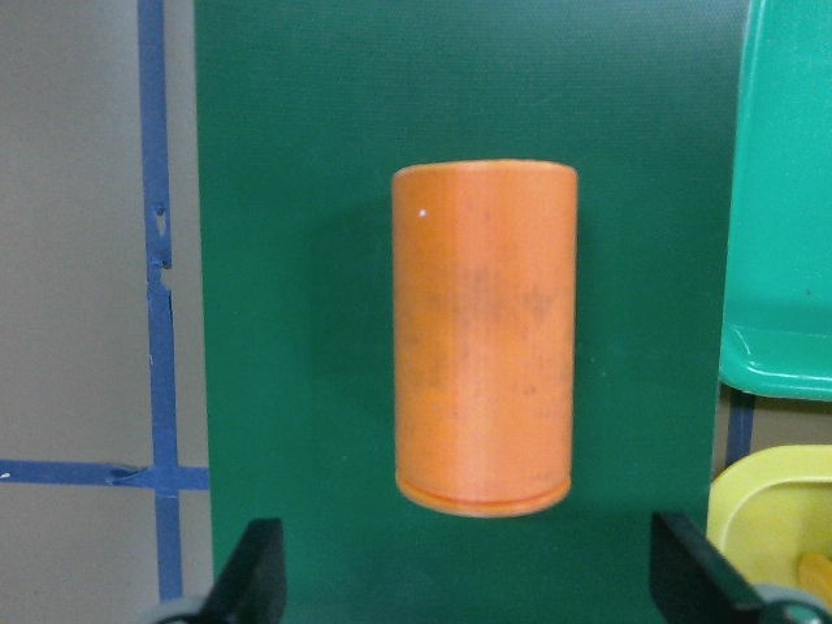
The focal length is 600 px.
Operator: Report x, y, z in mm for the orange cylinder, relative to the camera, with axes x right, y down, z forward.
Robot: (13, -17, 131)
